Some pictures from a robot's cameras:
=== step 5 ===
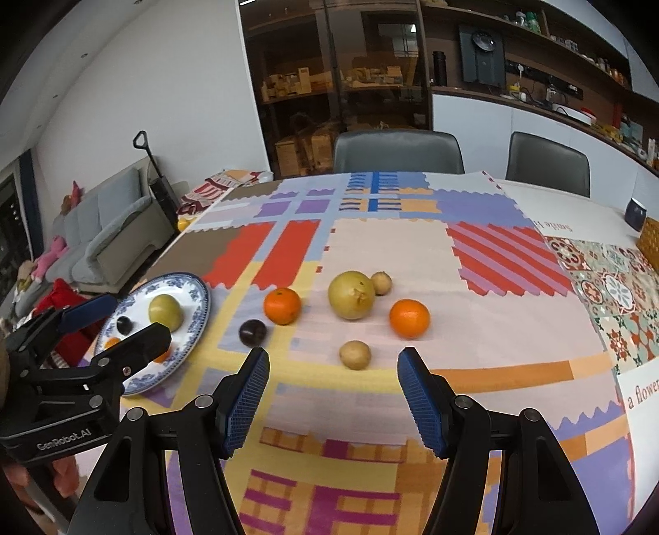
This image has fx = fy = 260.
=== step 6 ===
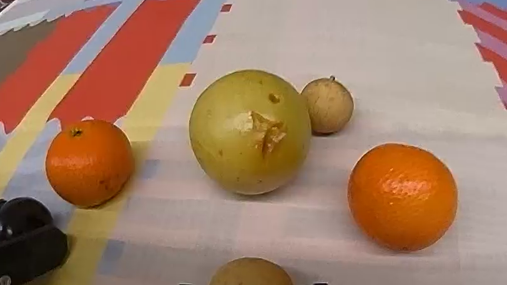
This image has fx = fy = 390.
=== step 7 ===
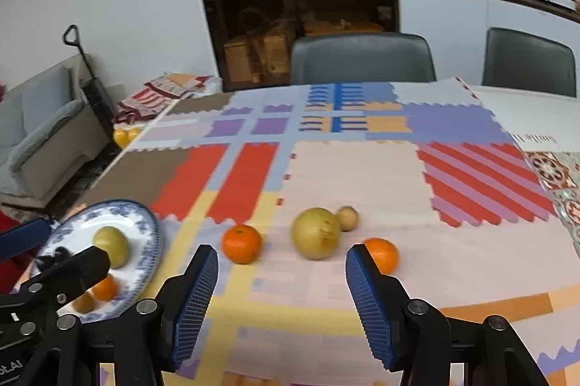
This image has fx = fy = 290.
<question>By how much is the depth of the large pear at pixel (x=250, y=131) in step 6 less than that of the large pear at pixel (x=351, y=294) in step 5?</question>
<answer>110 mm</answer>
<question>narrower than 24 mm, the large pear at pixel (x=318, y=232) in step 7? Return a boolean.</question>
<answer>False</answer>
